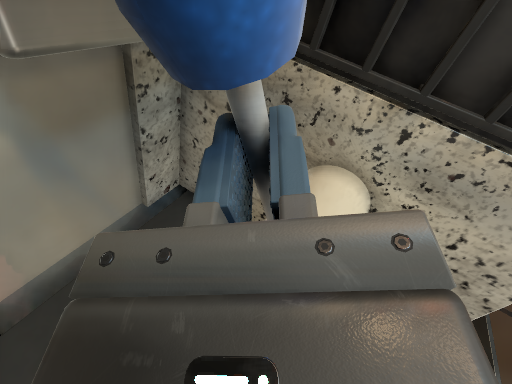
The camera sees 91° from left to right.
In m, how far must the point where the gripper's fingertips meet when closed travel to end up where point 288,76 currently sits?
0.264

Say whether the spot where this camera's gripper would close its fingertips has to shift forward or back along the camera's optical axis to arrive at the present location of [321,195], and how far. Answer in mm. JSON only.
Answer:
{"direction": "forward", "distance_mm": 195}

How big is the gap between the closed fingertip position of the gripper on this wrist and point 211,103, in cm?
35.0

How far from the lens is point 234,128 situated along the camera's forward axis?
0.108 metres

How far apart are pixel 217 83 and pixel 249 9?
0.066 ft

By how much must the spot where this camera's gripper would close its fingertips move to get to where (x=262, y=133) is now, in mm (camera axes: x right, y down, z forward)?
(0, 2, -24)

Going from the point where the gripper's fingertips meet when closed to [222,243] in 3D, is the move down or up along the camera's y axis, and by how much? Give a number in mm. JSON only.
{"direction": "down", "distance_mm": 41}

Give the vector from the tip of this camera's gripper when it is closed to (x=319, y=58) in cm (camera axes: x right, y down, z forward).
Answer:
(7.1, -12.8, 16.2)

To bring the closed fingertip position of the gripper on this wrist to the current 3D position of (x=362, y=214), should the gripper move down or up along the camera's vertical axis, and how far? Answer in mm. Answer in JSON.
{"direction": "down", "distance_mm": 33}

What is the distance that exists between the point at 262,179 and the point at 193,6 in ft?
0.286

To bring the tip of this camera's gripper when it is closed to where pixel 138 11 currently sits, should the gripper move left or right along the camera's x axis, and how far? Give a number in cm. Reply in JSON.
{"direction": "left", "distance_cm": 2.8}

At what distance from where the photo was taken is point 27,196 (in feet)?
1.100

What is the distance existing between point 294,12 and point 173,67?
0.111 ft

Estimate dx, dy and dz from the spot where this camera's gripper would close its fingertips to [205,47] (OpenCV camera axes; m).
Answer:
(-0.014, -0.006, -0.071)

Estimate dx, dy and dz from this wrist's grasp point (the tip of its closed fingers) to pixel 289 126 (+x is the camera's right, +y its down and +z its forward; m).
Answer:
(0.011, 0.000, -0.027)

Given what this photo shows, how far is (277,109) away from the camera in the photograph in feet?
0.357

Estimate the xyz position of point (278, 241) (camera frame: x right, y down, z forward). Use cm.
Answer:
(0.6, 1.3, 6.5)

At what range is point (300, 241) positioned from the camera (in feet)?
0.211

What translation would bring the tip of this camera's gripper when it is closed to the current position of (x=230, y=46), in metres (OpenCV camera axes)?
(-0.008, -0.007, -0.070)

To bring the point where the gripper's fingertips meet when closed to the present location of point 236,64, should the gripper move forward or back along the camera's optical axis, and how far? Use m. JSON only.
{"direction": "back", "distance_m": 0.066}
